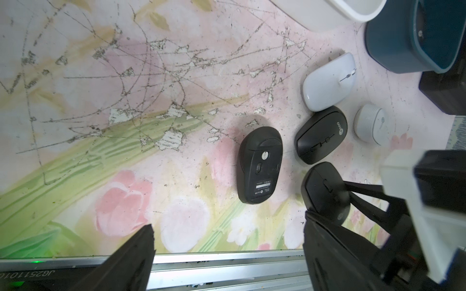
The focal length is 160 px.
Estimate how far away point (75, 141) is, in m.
0.149
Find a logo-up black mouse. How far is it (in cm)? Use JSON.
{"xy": [321, 134], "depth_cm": 23.3}
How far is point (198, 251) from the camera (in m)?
0.211
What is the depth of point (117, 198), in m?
0.168
